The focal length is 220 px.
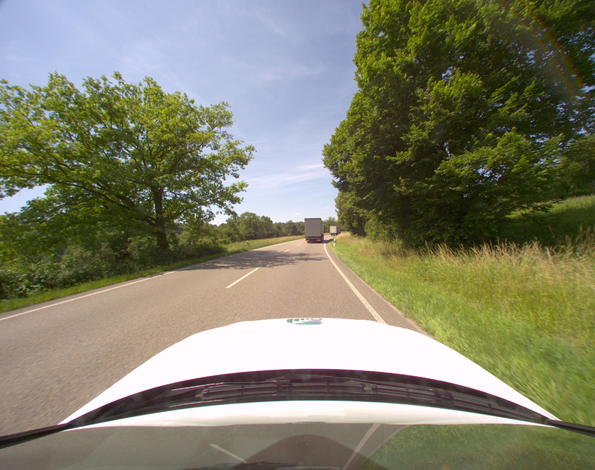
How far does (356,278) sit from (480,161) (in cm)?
499

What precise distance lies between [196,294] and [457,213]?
10.4 m

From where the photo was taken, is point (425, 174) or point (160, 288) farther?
point (425, 174)

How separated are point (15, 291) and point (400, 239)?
19.0m

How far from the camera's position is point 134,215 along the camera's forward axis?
12.8m

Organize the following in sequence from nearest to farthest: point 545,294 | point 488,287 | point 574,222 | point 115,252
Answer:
point 545,294, point 488,287, point 574,222, point 115,252

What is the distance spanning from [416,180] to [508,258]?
465 cm

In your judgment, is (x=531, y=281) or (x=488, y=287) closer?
(x=531, y=281)

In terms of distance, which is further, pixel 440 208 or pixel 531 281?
pixel 440 208

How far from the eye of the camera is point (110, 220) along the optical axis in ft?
44.6

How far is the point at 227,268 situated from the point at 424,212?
1042cm

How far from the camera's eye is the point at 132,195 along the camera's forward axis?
1545 cm

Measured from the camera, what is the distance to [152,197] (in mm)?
16078

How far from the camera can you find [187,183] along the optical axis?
1845 centimetres

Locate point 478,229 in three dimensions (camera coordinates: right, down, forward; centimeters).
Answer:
(701, -18, 885)

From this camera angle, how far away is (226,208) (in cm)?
1997

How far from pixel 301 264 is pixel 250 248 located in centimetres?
1344

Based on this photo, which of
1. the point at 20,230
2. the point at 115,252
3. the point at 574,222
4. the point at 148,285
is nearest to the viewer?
the point at 148,285

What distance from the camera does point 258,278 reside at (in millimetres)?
7849

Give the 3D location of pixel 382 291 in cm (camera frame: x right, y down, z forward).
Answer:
(200, 142, 551)

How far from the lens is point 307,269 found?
31.4 ft

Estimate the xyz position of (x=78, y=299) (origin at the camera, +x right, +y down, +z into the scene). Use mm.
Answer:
(-5637, 1635, 5616)

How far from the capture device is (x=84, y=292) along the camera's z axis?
20.9 ft
